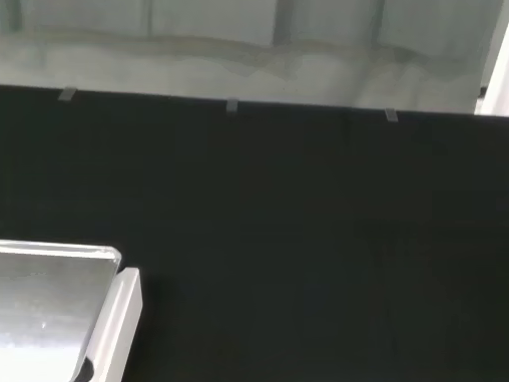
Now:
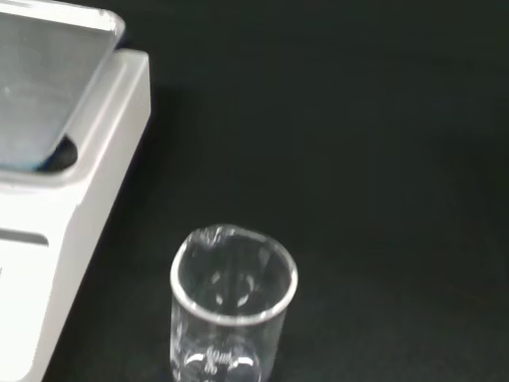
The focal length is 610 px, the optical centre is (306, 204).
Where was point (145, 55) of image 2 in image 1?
[137, 269]
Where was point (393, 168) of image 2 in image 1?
[326, 330]
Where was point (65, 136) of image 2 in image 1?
[86, 358]
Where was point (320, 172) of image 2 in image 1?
[270, 341]
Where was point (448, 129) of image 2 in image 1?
[370, 289]
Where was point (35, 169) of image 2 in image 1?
out of view
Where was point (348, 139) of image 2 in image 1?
[292, 308]
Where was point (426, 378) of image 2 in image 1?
out of view
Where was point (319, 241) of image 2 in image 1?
out of view
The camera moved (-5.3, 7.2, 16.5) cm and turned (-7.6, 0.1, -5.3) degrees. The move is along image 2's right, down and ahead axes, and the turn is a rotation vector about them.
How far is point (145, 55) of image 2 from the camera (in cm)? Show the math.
Same point in image 1: (137, 269)
Lens distortion: small
Without the rotation = (137, 269) rotated by (7.6, -0.1, 5.3) degrees = (135, 172)
Parallax in y = 172 - 55 = 117 px
Pixels from centre = 172 - 204 = -32 px
Depth = (focal length * move down - pixels from centre * move ahead) / parallax = (610 * 7.2 - (-32) * 16.5) / 117 = (4392 - (-528)) / 117 = 4920 / 117 = 42.1 cm
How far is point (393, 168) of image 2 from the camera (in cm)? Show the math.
Same point in image 1: (326, 330)
Lens distortion: small
Without the rotation = (326, 330) rotated by (7.6, -0.1, 5.3) degrees = (317, 249)
Parallax in y = 249 - 168 = 81 px
Pixels from centre = 249 - 204 = 45 px
Depth = (focal length * move down - pixels from centre * move ahead) / parallax = (610 * 7.2 - 45 * 16.5) / 81 = (4392 - 742.5) / 81 = 3649.5 / 81 = 45.1 cm
